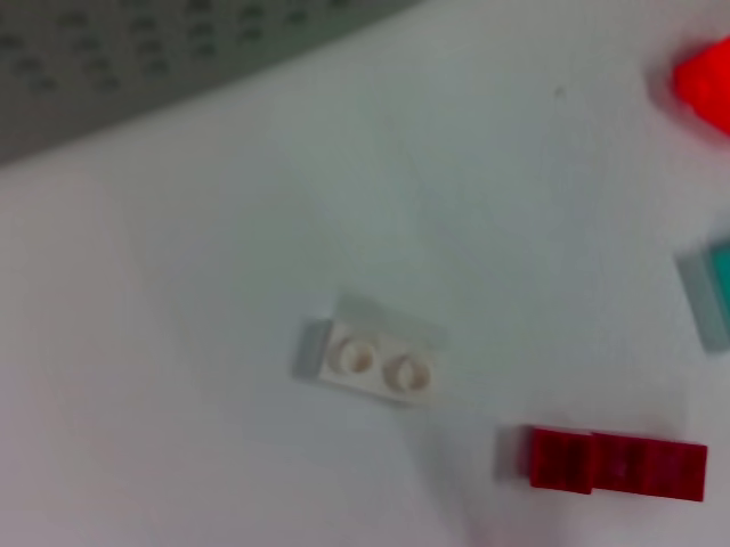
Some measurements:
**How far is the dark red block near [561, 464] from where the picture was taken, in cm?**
19 cm or so.

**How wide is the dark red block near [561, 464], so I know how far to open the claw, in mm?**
I'd say 16 mm.

